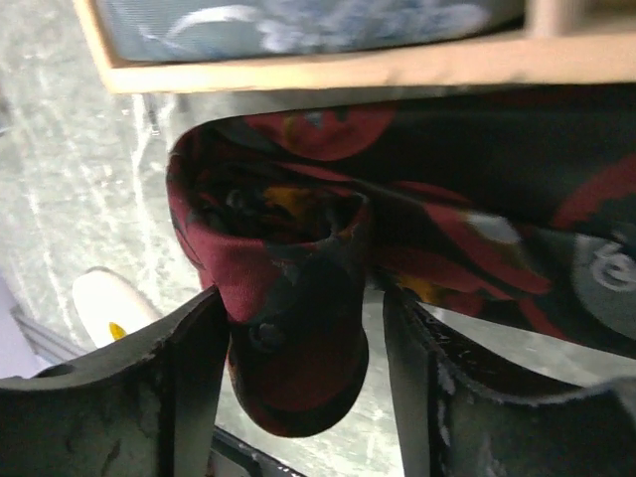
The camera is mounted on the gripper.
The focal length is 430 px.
Input: does the camera sit more than 0.2 m from the point at (159, 459)
(Y/N)
Output: N
Input: does the camera sit more than 0.07 m from the point at (312, 296)
(Y/N)
Output: Y
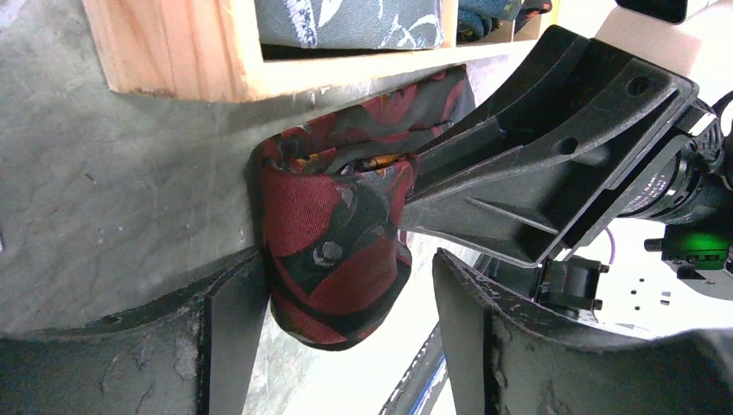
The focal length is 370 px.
Input: does the camera sit more than 0.046 m from the point at (159, 69)
(Y/N)
Output: Y
Input: does the camera sit more than 0.37 m from the point at (410, 101)
(Y/N)
Output: N
